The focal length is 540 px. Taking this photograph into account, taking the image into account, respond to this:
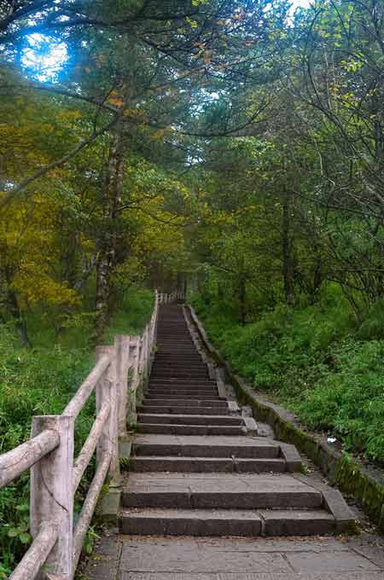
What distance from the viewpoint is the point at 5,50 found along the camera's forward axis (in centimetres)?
688

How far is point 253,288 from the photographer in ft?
64.7

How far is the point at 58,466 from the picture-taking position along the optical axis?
8.53ft

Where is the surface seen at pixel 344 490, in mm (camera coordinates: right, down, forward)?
(1577, 2081, 5641)

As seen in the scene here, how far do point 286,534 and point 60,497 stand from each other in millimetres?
2576

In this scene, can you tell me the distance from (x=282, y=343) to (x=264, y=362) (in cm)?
66

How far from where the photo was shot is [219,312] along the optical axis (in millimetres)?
26172

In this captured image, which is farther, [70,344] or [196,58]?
[70,344]

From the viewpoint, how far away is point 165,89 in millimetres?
8484

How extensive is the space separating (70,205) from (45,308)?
706cm

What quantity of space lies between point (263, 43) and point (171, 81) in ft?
4.23

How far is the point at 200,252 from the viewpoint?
77.9 feet

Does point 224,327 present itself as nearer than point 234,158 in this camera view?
No

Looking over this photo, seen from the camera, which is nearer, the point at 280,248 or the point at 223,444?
the point at 223,444

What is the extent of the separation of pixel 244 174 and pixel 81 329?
22.1 feet

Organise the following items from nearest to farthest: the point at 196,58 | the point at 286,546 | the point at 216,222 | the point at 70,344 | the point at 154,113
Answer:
the point at 286,546
the point at 196,58
the point at 154,113
the point at 70,344
the point at 216,222

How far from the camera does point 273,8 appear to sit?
21.2 feet

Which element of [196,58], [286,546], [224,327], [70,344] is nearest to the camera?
[286,546]

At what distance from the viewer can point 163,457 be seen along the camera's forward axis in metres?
6.20

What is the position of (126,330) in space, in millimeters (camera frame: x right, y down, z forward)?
(-2153, 1337, 17969)

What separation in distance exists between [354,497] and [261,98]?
6.56 meters

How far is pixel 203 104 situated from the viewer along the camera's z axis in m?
7.91

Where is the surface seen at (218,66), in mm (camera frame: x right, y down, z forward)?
(338, -2810, 6859)
